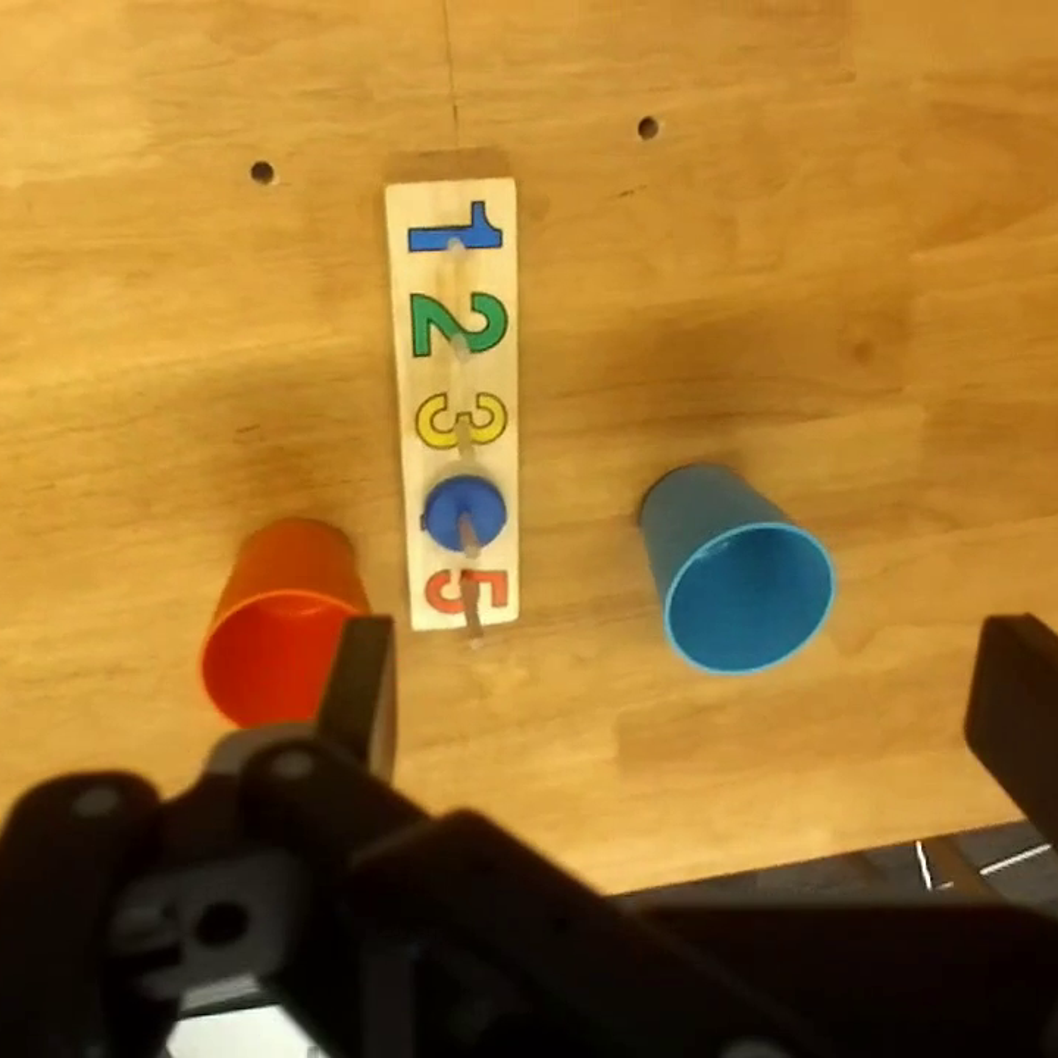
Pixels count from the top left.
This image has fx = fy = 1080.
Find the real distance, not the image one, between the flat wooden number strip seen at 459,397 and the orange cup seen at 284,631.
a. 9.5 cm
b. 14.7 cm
b. 14.7 cm
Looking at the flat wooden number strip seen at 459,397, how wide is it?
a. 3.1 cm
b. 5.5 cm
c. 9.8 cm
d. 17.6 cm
b. 5.5 cm
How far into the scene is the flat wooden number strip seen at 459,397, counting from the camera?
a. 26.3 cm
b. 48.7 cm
b. 48.7 cm
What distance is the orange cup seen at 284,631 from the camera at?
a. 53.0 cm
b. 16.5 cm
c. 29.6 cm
a. 53.0 cm
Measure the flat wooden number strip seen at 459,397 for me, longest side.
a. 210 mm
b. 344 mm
a. 210 mm
